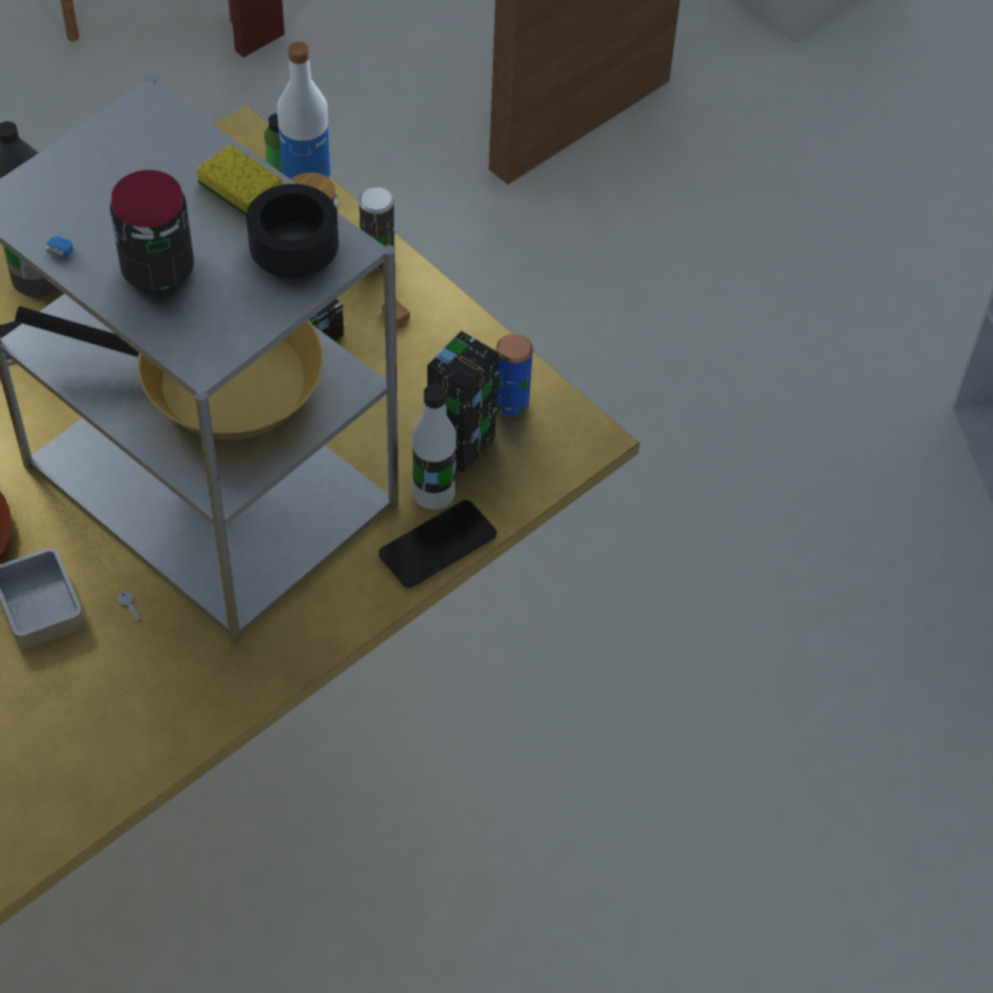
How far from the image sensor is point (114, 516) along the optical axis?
286.1 centimetres

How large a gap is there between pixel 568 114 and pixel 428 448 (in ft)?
6.236

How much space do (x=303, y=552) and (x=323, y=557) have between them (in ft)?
0.095

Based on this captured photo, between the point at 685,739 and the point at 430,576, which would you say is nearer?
the point at 430,576

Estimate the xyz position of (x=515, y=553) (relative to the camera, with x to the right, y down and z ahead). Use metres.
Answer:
(0.038, 0.111, 3.943)

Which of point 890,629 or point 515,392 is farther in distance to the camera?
point 890,629

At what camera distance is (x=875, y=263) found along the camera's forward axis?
14.478 feet

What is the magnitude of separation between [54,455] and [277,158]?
644 millimetres

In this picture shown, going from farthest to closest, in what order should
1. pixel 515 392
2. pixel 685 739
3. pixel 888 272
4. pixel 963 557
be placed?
pixel 888 272
pixel 963 557
pixel 685 739
pixel 515 392

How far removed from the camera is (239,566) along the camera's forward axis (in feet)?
9.247

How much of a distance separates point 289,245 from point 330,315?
0.617 m

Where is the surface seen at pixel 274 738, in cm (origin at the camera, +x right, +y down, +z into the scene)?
(-40.3, 43.9, 369.2)

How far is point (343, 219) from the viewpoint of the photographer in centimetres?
249.6

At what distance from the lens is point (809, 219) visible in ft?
14.707

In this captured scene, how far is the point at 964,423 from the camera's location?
4.151 meters

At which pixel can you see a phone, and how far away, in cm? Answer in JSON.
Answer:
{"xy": [437, 543], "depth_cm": 285.7}

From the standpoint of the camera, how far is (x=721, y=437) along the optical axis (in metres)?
4.124

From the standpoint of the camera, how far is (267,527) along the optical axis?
285.8 cm
